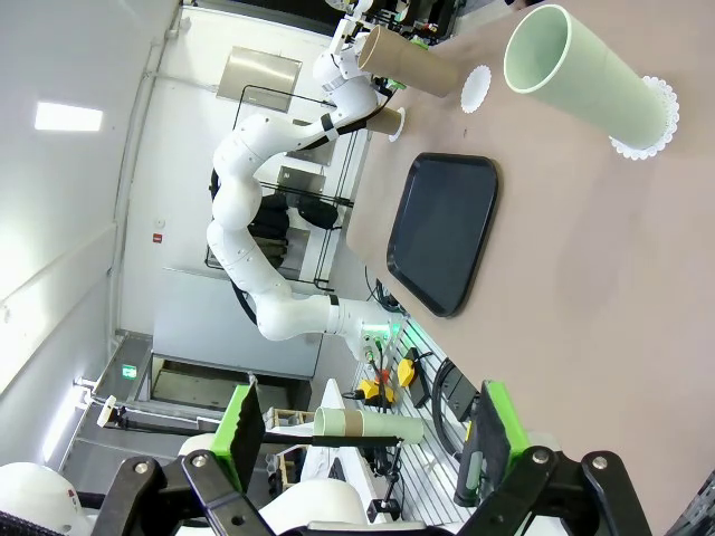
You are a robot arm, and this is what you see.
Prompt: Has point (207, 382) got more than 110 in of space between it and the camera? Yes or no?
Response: yes

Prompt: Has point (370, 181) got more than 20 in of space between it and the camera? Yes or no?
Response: yes

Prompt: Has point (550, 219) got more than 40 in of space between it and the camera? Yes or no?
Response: no

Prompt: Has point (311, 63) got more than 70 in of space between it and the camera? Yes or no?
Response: yes

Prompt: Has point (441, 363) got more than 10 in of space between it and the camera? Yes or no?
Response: yes

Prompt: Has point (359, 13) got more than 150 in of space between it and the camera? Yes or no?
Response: no

